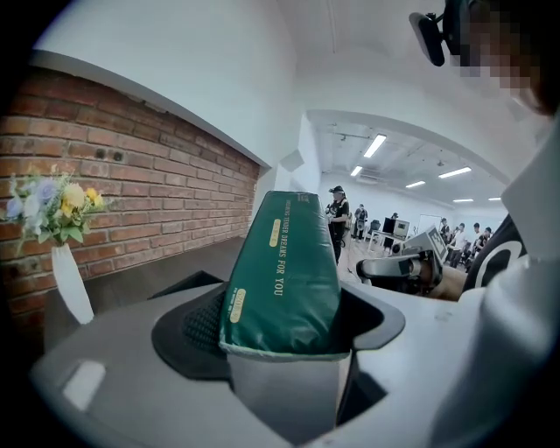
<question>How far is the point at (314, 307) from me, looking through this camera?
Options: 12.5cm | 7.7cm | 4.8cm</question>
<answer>7.7cm</answer>
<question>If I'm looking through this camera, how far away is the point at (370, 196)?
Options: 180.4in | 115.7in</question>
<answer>180.4in</answer>
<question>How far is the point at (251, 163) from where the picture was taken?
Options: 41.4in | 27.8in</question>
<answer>41.4in</answer>
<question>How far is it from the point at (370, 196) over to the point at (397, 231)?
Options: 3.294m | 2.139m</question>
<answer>2.139m</answer>
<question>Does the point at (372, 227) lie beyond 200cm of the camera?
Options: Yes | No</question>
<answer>Yes</answer>
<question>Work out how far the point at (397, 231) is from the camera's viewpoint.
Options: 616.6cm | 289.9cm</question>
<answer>289.9cm</answer>
